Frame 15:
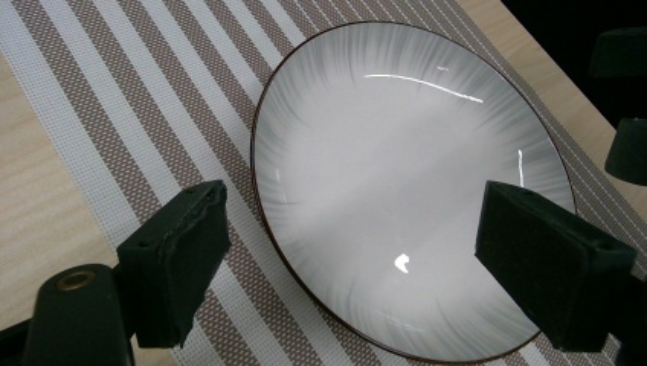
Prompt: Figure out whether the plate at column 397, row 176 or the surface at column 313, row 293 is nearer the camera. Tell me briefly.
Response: The surface at column 313, row 293 is closest.

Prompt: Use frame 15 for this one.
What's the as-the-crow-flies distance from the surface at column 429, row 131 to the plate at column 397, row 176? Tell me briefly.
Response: It's about 40 millimetres.

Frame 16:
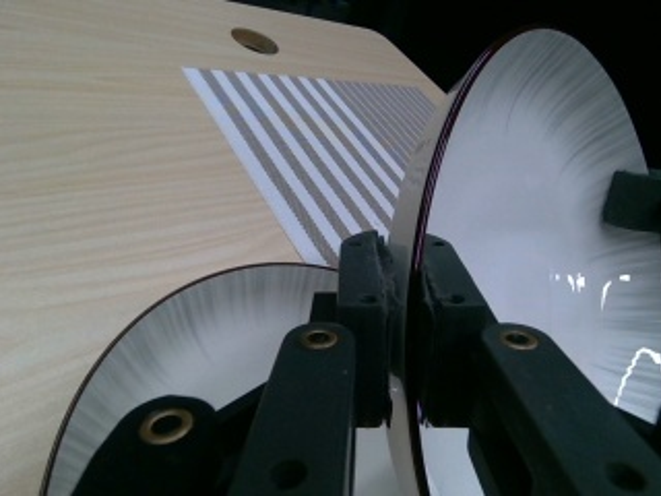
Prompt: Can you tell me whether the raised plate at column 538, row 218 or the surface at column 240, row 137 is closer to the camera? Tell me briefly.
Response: Going with the raised plate at column 538, row 218.

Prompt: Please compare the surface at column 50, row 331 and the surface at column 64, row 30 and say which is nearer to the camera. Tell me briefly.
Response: It's the surface at column 50, row 331.

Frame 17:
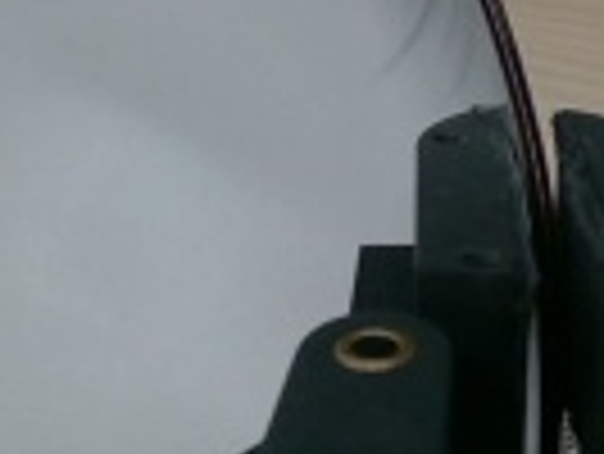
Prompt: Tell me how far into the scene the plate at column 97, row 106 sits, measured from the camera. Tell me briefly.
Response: Roughly 175 millimetres from the viewpoint.

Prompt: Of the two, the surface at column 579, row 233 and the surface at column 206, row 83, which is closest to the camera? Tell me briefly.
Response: The surface at column 579, row 233 is nearer the lens.

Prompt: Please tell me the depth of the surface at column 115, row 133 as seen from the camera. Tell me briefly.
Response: Depth: 173 millimetres.

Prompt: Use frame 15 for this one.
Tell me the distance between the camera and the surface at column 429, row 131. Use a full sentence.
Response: The camera is 212 millimetres from the surface at column 429, row 131.

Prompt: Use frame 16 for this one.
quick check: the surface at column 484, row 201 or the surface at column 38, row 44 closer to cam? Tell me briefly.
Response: I'd say the surface at column 484, row 201.

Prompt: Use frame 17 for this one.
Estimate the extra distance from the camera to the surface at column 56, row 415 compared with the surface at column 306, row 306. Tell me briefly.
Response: Something like 42 millimetres.

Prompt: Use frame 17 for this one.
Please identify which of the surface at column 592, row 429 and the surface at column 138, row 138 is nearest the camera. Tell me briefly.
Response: The surface at column 592, row 429 is closer.

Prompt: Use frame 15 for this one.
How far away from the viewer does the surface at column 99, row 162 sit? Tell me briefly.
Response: That's 153 millimetres.

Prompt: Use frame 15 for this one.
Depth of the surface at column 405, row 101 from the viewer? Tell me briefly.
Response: Somewhere near 211 millimetres.

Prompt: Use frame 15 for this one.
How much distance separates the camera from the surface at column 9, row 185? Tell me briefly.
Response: Estimated at 140 millimetres.

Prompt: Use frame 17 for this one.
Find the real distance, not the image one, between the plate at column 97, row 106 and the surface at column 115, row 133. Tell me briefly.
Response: Around 6 millimetres.

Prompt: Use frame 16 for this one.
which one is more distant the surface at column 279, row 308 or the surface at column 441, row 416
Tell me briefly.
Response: The surface at column 279, row 308.

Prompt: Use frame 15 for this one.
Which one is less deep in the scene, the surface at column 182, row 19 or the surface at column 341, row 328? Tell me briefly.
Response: The closer one is the surface at column 341, row 328.

